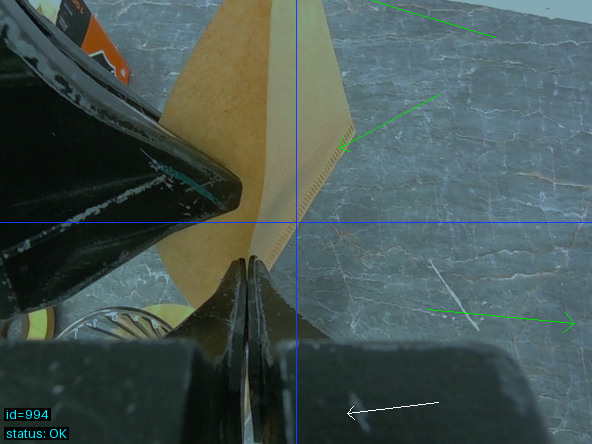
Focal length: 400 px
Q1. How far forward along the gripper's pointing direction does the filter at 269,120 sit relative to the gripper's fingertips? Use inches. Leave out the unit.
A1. 0.8

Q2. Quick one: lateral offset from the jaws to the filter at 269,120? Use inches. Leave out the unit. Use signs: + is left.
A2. -0.3

